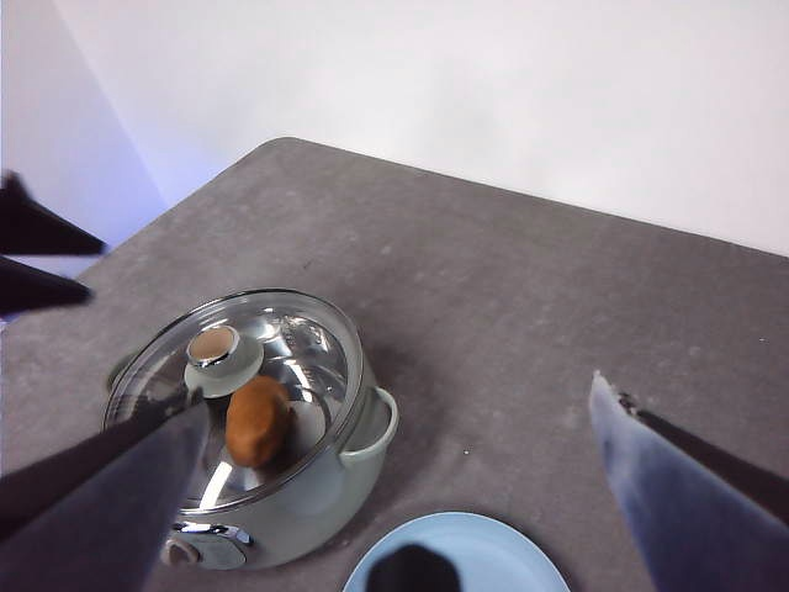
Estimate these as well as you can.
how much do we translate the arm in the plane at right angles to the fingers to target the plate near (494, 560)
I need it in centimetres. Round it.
8 to the right, 32 down
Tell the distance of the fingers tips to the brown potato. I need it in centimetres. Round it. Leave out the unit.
41
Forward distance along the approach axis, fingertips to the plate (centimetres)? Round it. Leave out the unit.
26
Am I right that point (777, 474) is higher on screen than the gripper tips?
no
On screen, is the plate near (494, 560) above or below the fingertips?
below
